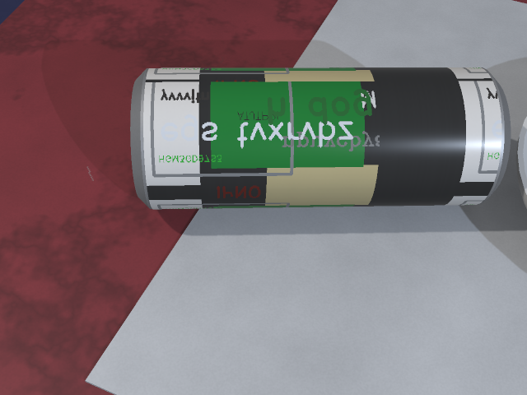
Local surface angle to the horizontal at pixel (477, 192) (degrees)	83
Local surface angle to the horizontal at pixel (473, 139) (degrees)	50
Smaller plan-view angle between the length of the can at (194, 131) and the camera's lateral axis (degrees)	3
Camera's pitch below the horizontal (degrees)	48
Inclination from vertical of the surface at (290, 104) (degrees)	68
